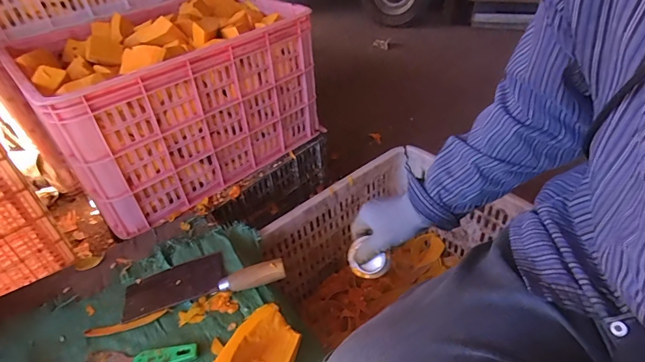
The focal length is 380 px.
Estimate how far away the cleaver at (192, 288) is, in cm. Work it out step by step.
Opposite edges: (124, 303), (282, 260)
Physical size ≈ 25.2 cm
Apparent size = √((282 - 124)² + (303 - 260)²) = 164 px
Depth = focal length × physical size / apparent size = 380 × 25.2 / 164 = 58.4 cm
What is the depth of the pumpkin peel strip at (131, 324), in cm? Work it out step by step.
Opposite edges: (83, 334), (167, 311)
Physical size ≈ 12.4 cm
Apparent size = √((167 - 83)² + (334 - 311)²) = 87 px
Depth = focal length × physical size / apparent size = 380 × 12.4 / 87 = 54.2 cm
